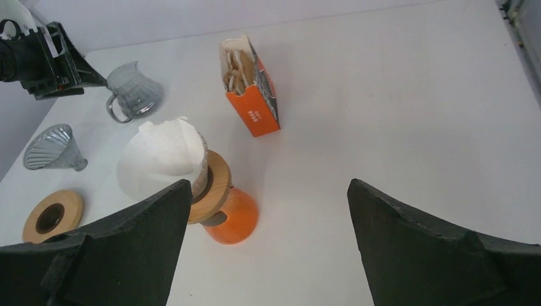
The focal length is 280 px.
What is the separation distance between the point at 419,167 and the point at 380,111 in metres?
0.12

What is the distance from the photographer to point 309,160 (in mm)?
477

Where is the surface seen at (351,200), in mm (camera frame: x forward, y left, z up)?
(142, -41, -24)

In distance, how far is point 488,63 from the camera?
48.5 cm

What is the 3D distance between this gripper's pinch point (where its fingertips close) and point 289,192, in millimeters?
312

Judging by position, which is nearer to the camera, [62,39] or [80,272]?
[80,272]

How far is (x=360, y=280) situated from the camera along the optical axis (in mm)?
367

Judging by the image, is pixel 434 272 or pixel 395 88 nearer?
pixel 434 272

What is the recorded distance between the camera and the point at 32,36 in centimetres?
40.9

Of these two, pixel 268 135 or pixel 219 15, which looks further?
pixel 219 15

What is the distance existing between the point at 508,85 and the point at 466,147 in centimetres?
14.5

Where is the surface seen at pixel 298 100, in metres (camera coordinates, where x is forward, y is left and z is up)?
(0.552, -0.051, 0.106)

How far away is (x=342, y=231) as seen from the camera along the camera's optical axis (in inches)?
15.94

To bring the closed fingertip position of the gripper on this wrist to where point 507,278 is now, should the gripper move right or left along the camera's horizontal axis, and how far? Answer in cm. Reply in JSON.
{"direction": "right", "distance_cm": 4.5}

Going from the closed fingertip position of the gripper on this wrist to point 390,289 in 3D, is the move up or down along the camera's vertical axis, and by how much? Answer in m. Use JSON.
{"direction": "down", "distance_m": 0.032}

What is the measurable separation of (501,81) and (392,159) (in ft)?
0.78

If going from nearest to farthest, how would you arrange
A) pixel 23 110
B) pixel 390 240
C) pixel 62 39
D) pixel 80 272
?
pixel 80 272, pixel 390 240, pixel 62 39, pixel 23 110

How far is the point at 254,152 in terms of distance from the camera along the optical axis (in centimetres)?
51.5

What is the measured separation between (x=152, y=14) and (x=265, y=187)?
1.928 ft

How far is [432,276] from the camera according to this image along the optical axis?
0.235 ft

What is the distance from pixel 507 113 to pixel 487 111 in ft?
0.09

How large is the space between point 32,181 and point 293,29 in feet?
2.35

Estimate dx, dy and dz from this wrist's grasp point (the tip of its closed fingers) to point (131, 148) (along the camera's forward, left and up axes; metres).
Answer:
(0.155, 0.156, 0.022)

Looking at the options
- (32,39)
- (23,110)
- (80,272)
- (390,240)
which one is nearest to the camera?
(80,272)

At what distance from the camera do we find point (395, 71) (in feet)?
1.73

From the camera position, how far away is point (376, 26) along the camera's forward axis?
1.978ft

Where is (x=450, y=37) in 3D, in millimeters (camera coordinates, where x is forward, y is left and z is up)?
(535, -350, 227)
